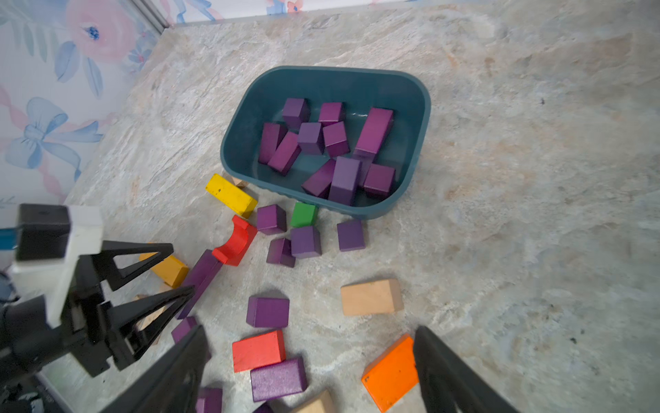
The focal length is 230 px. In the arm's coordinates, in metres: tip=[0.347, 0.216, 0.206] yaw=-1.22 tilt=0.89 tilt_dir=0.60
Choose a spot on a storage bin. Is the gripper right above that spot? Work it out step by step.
Storage bin: pixel (321, 83)
Spot straight below the gripper: (364, 320)
Offset right in the picture ≈ -0.030 m
Offset up in the picture ≈ 0.272 m
Picture right, in the arm's axes = (cos(yaw), sin(yaw)) = (cos(-1.22), sin(-1.22)) = (0.344, -0.939)
Picture up, in the arm's axes = (-sin(yaw), cos(yaw)) = (0.939, 0.344)
Move = offset right × picture right + offset up × picture up = -0.030 × (0.344, -0.939) + 0.272 × (0.939, 0.344) = (0.245, 0.122) m
New position = tip + move = (0.347, 0.216) + (0.245, 0.122) = (0.592, 0.338) m
Distance to move = √(0.245² + 0.122²) = 0.274 m
Lined up (within 0.02 m)? 0.274 ≥ 0.02, so no
